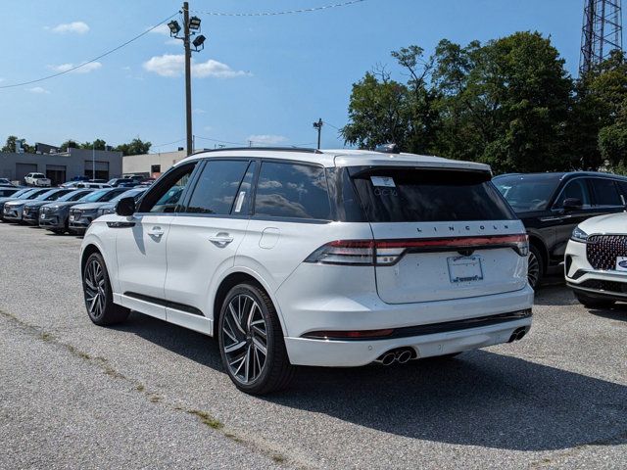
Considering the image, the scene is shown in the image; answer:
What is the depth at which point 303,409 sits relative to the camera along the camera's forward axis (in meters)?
4.31

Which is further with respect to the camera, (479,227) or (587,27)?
(587,27)

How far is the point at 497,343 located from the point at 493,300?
0.33 metres

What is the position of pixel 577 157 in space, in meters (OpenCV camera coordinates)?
(21.29, -6.28, 50.66)

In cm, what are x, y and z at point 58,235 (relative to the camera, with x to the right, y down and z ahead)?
(-848, 2, 2089)

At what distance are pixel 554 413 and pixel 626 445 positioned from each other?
57 cm

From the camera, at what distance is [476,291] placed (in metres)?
4.35

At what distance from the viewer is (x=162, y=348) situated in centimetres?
590

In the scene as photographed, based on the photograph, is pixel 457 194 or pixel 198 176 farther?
pixel 198 176

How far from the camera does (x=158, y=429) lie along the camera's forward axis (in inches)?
153

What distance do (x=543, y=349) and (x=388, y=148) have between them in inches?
102

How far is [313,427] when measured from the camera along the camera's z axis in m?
3.99

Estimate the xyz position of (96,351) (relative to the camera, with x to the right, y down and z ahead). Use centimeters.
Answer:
(-197, 105, 570)

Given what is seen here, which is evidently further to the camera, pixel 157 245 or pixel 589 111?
pixel 589 111

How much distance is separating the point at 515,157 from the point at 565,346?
45354mm

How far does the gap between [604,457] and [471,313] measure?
3.85 ft

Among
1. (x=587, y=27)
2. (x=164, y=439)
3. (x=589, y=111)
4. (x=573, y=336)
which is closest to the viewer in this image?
(x=164, y=439)

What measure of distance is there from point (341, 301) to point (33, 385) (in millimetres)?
2488

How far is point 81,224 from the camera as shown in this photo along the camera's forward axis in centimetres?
1884

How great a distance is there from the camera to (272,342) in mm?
4262

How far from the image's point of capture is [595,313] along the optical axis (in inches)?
313

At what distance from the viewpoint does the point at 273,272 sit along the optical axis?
4254mm

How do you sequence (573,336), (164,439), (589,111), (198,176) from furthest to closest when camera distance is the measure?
(589,111) → (573,336) → (198,176) → (164,439)
